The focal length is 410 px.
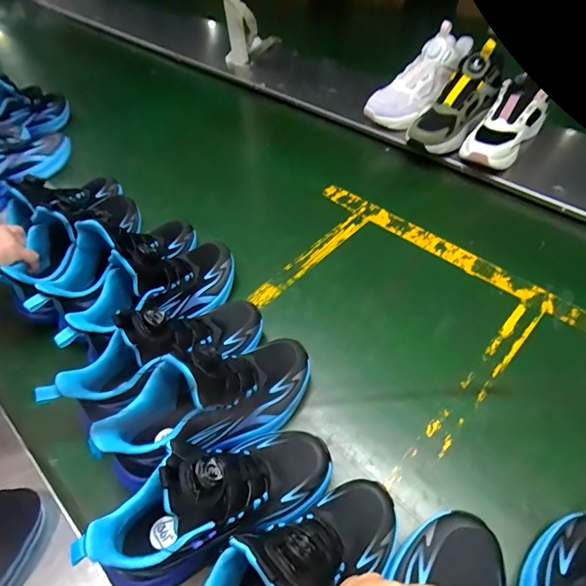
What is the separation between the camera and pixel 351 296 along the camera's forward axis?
0.603 meters

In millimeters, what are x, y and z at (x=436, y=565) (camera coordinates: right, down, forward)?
(122, 232, 346)

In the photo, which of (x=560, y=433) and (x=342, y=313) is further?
(x=342, y=313)

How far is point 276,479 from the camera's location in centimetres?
39.2

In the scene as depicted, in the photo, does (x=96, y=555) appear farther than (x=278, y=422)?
No

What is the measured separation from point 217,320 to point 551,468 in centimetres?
41.3

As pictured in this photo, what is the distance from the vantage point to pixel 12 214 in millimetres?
642

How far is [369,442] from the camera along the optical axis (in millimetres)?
466

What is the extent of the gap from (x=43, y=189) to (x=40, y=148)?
3.34 inches

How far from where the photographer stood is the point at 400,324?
56.3 centimetres

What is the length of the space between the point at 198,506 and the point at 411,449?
9.66 inches

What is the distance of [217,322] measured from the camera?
1.669 ft

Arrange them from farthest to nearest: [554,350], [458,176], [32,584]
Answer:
[458,176]
[554,350]
[32,584]

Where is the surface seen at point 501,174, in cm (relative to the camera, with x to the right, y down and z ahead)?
(38.6, -22.0, 75.0)

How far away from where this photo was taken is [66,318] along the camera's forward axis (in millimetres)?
459

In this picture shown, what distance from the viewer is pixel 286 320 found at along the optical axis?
574 mm

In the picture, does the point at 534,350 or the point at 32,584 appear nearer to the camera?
the point at 32,584

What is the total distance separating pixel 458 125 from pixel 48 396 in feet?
2.599

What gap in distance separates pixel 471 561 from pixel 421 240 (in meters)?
0.459

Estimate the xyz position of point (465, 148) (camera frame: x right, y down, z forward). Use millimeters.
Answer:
(321, -269, 754)

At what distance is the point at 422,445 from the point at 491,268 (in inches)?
12.37

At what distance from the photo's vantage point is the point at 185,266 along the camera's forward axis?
0.553m

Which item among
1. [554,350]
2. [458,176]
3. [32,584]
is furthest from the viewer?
[458,176]
